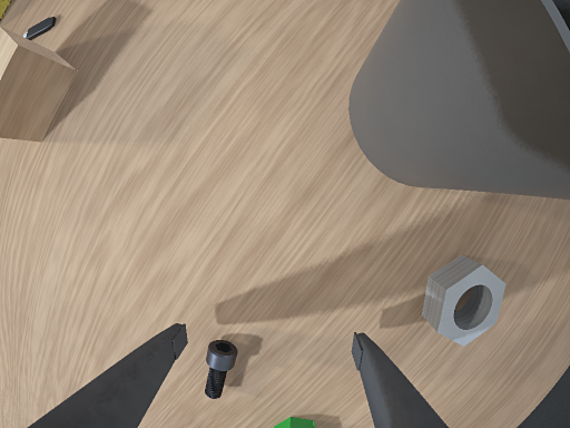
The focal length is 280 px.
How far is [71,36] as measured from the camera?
12.2cm

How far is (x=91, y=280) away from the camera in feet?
0.456

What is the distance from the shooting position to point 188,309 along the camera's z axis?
138 mm

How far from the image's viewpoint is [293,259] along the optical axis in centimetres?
13.2

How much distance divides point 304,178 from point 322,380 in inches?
4.39

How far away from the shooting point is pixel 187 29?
0.397ft

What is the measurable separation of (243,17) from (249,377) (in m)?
0.195

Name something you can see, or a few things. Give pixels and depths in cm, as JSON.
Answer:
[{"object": "bolt", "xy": [218, 366], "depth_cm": 12.4}, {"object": "mug", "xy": [469, 97], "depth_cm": 3.9}, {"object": "plug", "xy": [40, 28], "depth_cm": 11.6}, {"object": "block", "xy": [30, 87], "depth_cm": 9.8}, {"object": "nut", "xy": [474, 309], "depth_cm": 12.3}]

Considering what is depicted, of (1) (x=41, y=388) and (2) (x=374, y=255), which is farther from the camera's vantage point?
(1) (x=41, y=388)

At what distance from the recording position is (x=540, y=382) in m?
0.138

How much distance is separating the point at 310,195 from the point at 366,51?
78mm

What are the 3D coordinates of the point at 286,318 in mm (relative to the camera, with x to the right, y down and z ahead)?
(1, 52, 136)

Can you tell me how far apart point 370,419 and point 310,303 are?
9.8 centimetres

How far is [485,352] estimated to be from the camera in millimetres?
135

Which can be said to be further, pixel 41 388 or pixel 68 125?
pixel 41 388

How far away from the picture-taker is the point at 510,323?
0.132m

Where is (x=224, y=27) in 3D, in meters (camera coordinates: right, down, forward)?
(-0.031, -0.095, 0.120)
